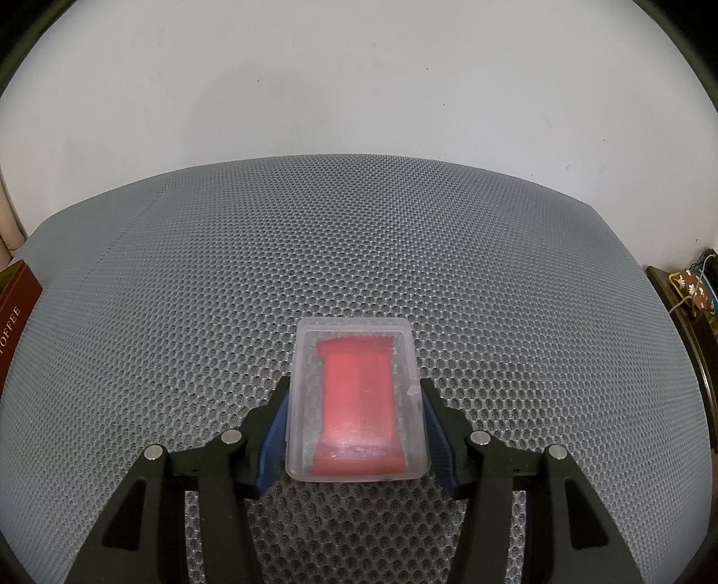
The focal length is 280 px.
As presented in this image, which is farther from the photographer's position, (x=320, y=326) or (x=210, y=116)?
(x=210, y=116)

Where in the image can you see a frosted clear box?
(357,400)

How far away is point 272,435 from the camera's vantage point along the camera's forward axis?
0.266 ft

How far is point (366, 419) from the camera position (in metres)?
0.103

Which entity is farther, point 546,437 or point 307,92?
point 307,92

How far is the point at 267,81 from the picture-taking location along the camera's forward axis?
0.905 feet

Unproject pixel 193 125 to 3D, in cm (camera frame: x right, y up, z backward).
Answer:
(-26.8, 29.6, -31.5)

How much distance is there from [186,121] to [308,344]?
450 millimetres

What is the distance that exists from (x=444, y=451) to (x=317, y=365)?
0.063 metres

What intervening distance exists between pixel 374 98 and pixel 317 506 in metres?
0.431

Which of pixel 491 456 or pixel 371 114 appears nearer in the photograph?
pixel 491 456

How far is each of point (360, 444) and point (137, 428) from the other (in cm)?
14.3

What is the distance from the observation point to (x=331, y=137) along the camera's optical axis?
1.155ft

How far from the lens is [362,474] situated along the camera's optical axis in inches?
3.56

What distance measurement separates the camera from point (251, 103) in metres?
0.301

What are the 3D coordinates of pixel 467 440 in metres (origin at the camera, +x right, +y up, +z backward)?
(0.033, -0.040, -0.074)

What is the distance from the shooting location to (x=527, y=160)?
1.129 feet

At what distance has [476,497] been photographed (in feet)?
0.170
